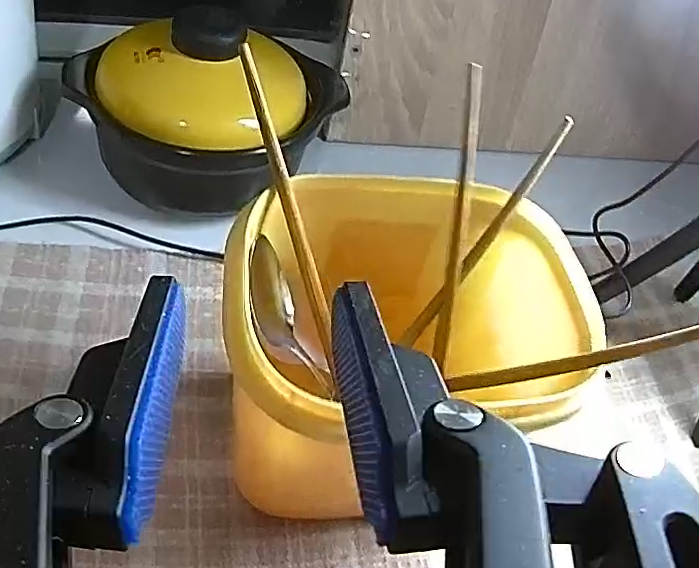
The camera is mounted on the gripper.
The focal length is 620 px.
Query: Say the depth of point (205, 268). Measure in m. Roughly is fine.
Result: 0.39 m
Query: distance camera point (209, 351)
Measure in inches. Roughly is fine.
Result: 14 in
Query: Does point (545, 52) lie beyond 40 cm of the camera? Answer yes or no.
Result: yes
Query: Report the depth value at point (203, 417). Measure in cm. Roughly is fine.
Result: 32 cm
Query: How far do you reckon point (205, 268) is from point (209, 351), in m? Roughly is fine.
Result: 0.06 m
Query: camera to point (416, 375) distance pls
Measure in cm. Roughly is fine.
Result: 10 cm
